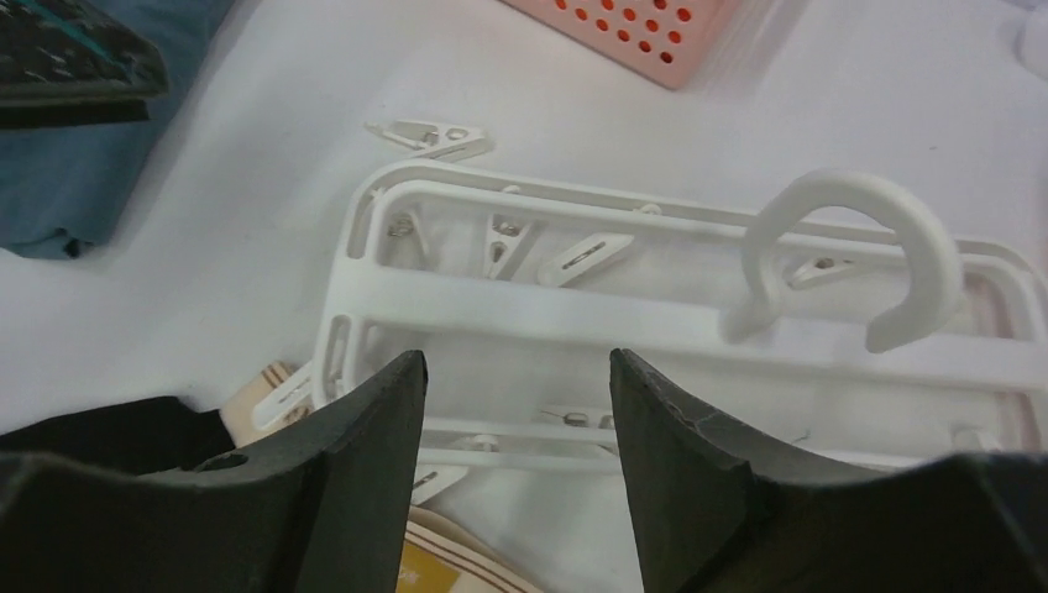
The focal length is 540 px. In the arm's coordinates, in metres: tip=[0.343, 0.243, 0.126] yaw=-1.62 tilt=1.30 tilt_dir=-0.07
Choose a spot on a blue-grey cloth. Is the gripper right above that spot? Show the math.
Blue-grey cloth: at (71, 167)
Going straight down, the gripper lands at: (498, 427)
Gap right in the picture ≈ -0.211 m
Gap up in the picture ≈ 0.116 m
Picture right, in the arm's axes = (cos(yaw), sin(yaw)) = (cos(-1.62), sin(-1.62)) = (-0.049, -0.999)
Picture up, in the arm's axes = (-sin(yaw), cos(yaw)) = (0.999, -0.049)
Move = gap right × picture right + gap up × picture up = -0.211 × (-0.049, -0.999) + 0.116 × (0.999, -0.049) = (0.126, 0.205) m
Goal = tip + move = (0.343, 0.243) + (0.126, 0.205) = (0.469, 0.448) m
Length of the move = √(0.126² + 0.205²) = 0.241 m
Lined up (within 0.02 m)? 0.241 ≥ 0.02, so no
